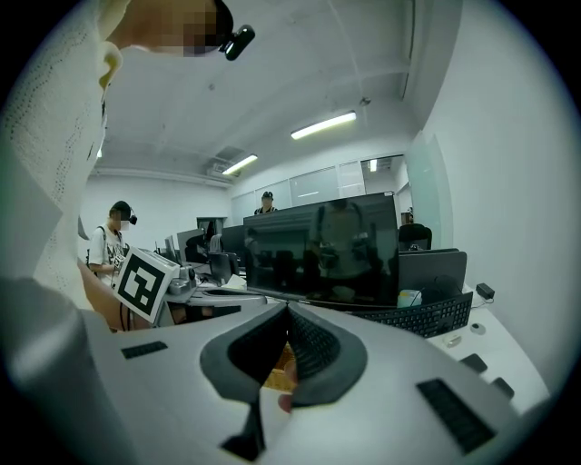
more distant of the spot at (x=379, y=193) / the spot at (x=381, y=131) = the spot at (x=381, y=131)
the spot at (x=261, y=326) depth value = 7 centimeters
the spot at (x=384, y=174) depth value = 233 centimeters
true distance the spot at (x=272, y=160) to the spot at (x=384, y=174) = 267 centimeters
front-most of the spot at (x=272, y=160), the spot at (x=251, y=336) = the spot at (x=251, y=336)
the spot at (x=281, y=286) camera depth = 53 centimeters
